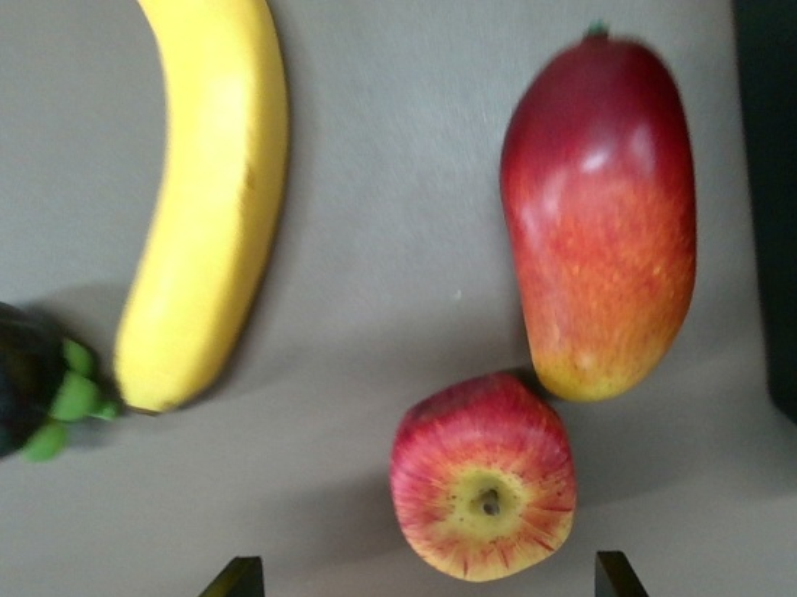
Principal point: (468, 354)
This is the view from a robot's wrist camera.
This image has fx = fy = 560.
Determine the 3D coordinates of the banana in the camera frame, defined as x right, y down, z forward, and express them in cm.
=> (-7.9, -6.9, 18.4)
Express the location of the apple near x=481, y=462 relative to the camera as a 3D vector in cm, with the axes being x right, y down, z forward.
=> (0.4, 3.5, 18.2)
